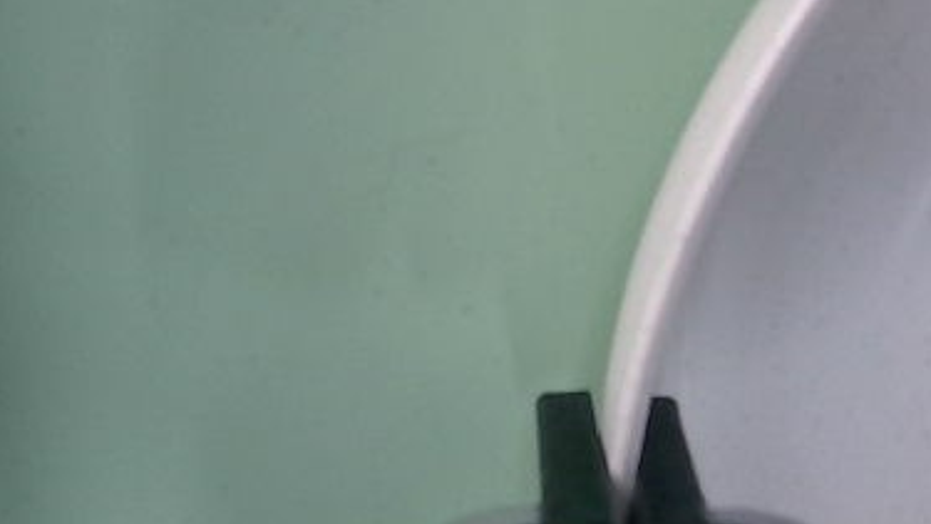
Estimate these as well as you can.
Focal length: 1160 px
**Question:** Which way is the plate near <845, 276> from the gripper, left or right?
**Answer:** Right

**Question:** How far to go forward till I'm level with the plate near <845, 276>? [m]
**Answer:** 0.032 m

